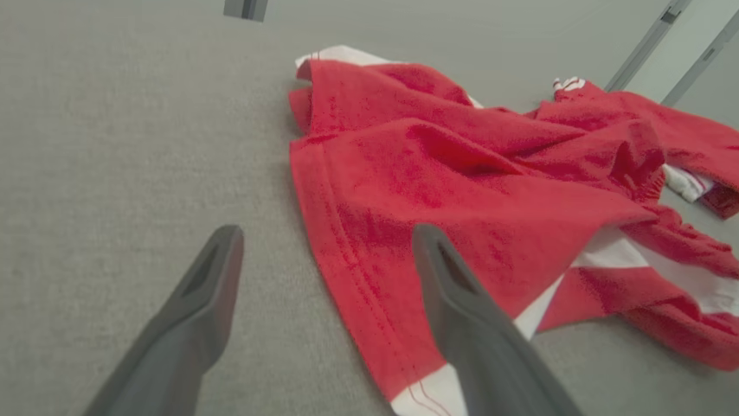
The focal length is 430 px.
estimated depth of the spot at (729, 62) ... 98.3 cm.
estimated depth of the spot at (296, 246) ... 19.3 cm.
the spot at (29, 150) depth from viewpoint ... 17.2 cm.
far object the spot at (543, 236) vs the spot at (4, 284) ... The spot at (543, 236).
viewer distance to the spot at (505, 135) ... 26.2 cm.
range the spot at (543, 236) to the spot at (505, 135) ... 9.0 cm.
